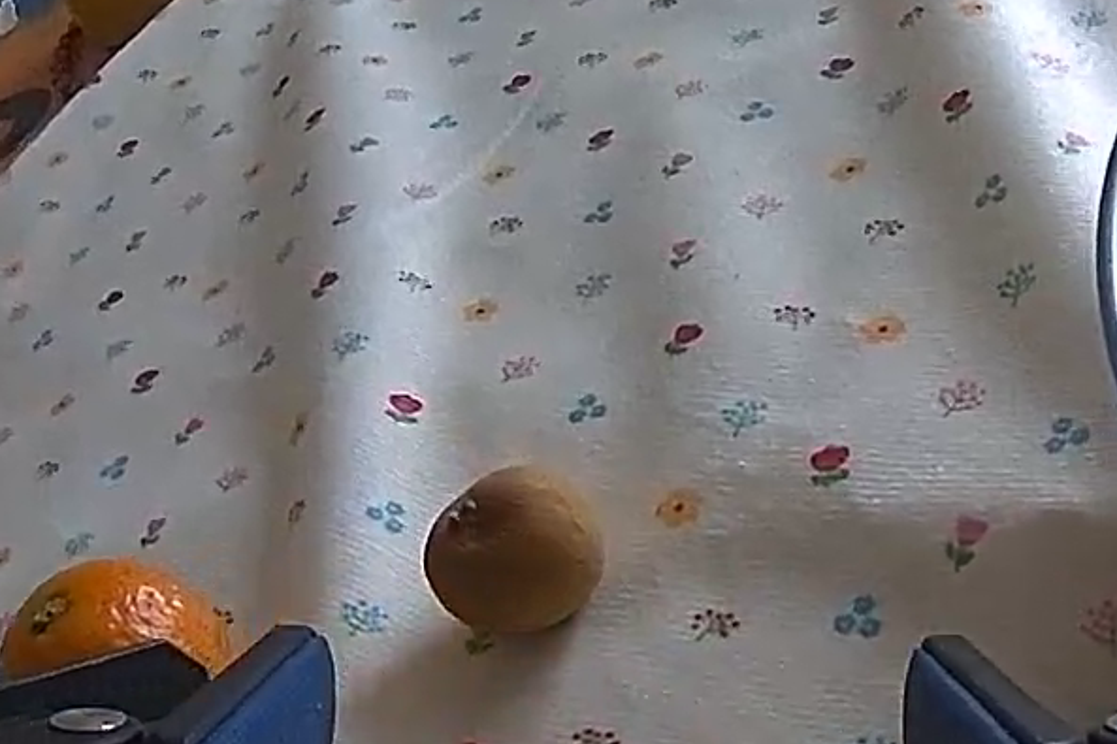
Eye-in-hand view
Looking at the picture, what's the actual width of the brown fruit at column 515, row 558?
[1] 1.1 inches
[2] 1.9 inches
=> [1]
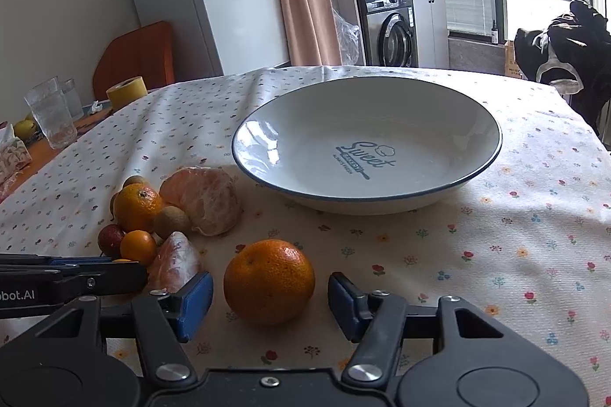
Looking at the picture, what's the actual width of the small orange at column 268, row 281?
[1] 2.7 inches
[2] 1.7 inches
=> [2]
